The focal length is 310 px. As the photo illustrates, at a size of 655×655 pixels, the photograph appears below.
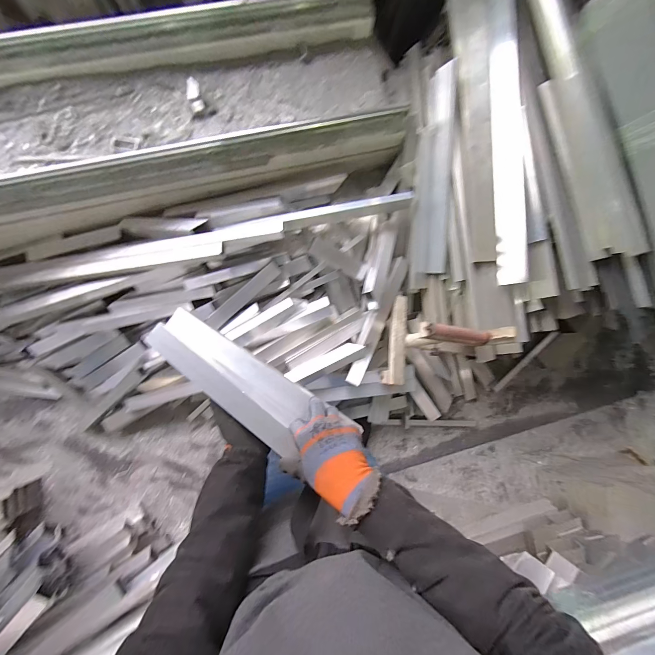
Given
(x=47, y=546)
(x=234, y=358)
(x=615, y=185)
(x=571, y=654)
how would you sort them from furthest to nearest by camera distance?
(x=47, y=546) → (x=615, y=185) → (x=234, y=358) → (x=571, y=654)

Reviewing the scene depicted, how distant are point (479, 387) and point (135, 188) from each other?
1511 millimetres

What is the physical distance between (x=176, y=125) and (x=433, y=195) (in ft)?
2.91

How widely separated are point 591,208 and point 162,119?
1362 millimetres

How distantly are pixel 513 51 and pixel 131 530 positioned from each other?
2.10 meters

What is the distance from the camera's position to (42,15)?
1.24 meters

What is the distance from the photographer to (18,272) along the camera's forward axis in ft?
3.81

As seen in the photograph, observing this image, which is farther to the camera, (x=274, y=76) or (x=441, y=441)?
(x=441, y=441)

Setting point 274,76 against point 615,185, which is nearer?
point 615,185

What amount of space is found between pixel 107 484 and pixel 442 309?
59.81 inches

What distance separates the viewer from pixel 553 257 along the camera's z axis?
96.1cm

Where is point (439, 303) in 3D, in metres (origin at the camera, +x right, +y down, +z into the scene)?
(0.415, -0.090, 1.140)

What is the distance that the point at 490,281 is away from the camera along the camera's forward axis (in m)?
1.00

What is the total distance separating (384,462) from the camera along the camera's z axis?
1.32m

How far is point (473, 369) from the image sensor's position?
4.407 feet

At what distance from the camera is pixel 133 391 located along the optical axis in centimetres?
123.6

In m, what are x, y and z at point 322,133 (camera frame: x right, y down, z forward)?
(-0.017, -0.618, 0.983)

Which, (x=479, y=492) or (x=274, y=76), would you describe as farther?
(x=479, y=492)

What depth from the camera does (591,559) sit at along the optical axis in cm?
98.0

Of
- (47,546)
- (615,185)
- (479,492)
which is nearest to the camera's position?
(615,185)

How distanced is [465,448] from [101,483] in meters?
1.55

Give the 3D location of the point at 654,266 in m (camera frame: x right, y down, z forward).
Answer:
(1.036, -0.192, 0.978)

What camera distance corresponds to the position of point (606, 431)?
139.2 centimetres
